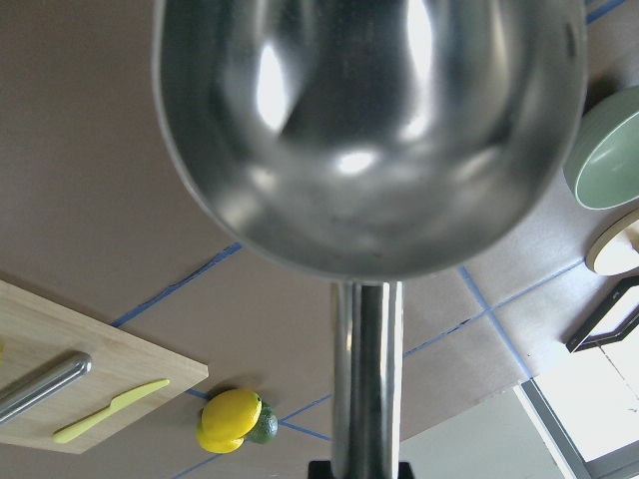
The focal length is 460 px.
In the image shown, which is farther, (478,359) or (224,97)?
(478,359)

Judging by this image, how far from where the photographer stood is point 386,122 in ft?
0.385

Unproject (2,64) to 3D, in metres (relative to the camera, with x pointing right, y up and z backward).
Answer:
(-0.197, 0.108, -0.285)

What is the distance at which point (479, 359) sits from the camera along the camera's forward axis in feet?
2.765

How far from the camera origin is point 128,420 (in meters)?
0.611

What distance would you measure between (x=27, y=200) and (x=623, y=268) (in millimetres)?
780

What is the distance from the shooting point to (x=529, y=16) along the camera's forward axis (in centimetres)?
11.5

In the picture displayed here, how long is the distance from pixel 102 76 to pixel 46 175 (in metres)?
0.095

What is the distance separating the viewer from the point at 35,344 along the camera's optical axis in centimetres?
45.2

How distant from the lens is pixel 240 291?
510 mm

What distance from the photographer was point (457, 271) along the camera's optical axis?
1.979ft

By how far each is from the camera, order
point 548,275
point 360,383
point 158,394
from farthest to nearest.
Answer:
point 548,275 > point 158,394 > point 360,383

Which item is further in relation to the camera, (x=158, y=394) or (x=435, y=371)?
(x=435, y=371)

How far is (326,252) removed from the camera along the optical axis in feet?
0.356

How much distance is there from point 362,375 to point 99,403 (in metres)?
0.557

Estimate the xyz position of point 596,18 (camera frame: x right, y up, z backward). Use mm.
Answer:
(228, 182, -380)

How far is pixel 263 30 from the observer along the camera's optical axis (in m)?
0.120

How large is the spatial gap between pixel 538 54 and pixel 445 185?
40 millimetres

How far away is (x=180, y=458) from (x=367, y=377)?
31.57 inches

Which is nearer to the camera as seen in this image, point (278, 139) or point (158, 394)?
point (278, 139)

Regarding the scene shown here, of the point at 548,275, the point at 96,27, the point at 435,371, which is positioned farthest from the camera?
the point at 435,371

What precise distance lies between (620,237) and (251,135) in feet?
2.208

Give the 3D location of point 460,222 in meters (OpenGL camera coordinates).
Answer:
(0.034, 0.004, -0.111)
